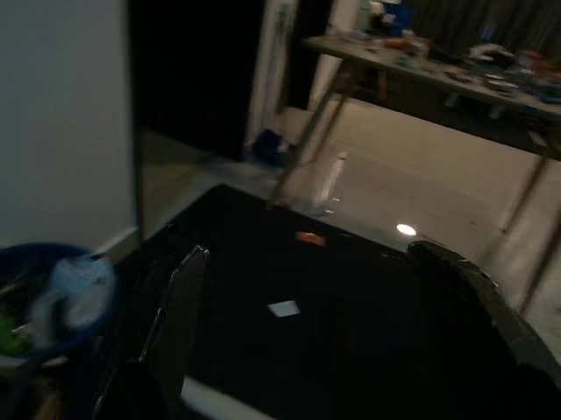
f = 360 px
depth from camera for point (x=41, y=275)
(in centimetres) About 76.5 cm.
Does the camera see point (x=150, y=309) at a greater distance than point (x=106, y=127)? no
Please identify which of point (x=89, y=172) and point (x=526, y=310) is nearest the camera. Should be point (x=89, y=172).
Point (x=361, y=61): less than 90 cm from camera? no
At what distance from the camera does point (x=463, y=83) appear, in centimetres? I'd say 112.7 cm.
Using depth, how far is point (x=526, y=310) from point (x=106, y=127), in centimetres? Just about 147.4 cm.
